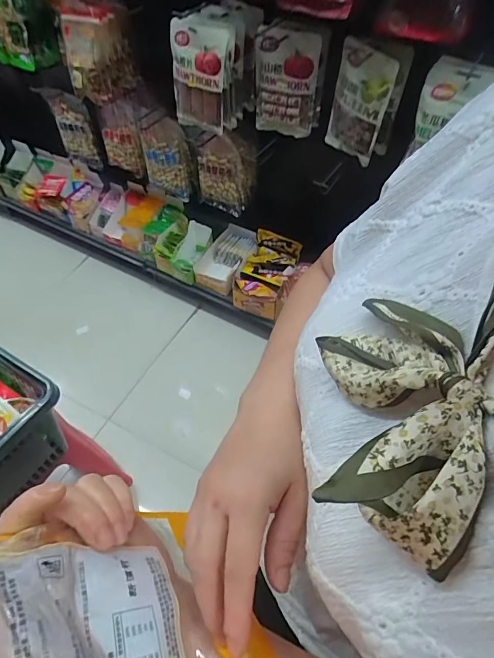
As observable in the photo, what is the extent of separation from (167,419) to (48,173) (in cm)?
121.6

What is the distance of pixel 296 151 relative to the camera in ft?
4.216

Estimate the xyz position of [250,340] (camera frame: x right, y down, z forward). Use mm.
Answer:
(13, 45, 1555)

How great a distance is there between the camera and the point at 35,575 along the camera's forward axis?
0.192 metres

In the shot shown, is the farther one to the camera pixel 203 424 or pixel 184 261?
pixel 184 261

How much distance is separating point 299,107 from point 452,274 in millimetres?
928

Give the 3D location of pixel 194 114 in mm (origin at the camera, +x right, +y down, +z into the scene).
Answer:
(-142, -583, 1084)

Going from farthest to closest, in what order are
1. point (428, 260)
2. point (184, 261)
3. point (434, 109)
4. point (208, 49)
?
1. point (184, 261)
2. point (208, 49)
3. point (434, 109)
4. point (428, 260)

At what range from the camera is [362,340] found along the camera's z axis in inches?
8.78

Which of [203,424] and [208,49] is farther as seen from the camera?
[203,424]

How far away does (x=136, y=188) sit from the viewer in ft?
5.191

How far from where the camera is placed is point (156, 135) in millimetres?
1277

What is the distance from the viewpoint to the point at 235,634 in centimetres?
21.5

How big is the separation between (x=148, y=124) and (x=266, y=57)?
45.9cm

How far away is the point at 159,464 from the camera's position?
4.047 ft

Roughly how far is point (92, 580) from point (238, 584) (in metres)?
0.079

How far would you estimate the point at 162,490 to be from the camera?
1.191 meters

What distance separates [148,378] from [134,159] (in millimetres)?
746

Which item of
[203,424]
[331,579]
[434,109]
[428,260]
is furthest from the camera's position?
[203,424]

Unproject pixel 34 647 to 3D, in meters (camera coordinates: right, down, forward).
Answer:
(-0.088, 0.133, 0.166)

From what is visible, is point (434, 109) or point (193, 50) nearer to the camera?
point (434, 109)

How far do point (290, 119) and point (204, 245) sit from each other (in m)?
0.651

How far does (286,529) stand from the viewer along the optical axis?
0.813ft
